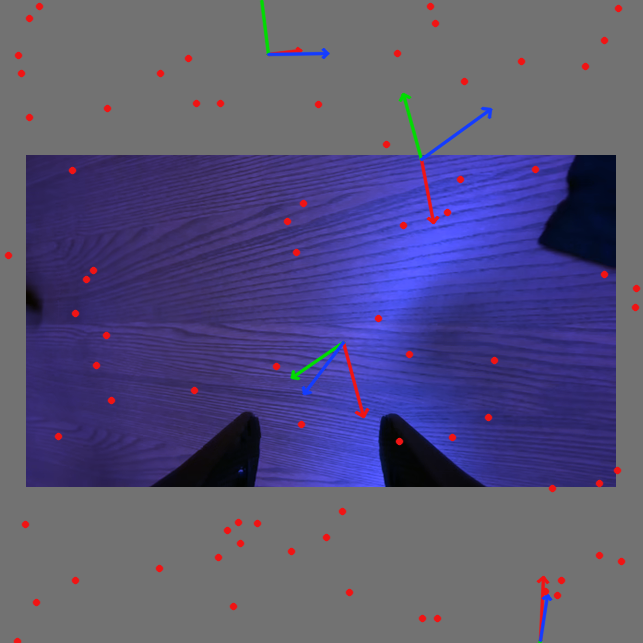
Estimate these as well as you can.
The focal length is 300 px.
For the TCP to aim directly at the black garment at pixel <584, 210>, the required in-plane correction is 18.3cm to the right and 5.5cm up.
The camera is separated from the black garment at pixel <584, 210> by 20.5cm.
